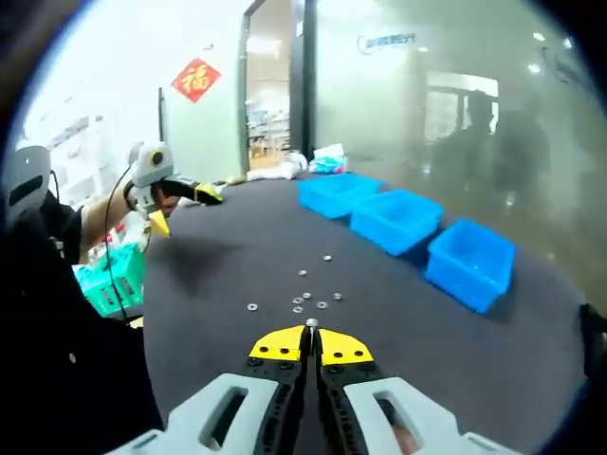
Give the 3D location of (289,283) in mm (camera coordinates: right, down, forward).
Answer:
(-29, 63, 244)

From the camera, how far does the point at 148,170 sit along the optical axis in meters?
0.22

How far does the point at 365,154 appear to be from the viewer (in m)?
0.67

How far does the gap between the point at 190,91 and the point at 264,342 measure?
186.7cm

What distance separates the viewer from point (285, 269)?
0.877ft

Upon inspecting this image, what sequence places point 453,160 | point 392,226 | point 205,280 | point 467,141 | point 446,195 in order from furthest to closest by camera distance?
point 446,195, point 453,160, point 467,141, point 392,226, point 205,280

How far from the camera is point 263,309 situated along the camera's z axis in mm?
206

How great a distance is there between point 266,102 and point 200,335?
15.132 ft

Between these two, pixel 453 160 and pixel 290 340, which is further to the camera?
pixel 453 160

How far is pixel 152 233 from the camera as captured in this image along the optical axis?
13.92 inches

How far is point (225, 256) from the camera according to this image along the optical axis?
29.0cm

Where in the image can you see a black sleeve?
(56, 313)

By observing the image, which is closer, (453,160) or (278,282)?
(278,282)

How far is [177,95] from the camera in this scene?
1.06 m

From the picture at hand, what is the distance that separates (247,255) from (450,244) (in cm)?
32.6

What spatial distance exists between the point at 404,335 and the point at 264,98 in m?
4.67

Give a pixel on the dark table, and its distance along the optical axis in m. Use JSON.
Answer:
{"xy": [237, 275], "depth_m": 0.255}

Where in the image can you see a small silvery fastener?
[309,324]

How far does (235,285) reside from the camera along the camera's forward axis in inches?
9.33

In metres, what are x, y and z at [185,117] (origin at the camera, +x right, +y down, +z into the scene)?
(-1.056, -0.965, 1.201)
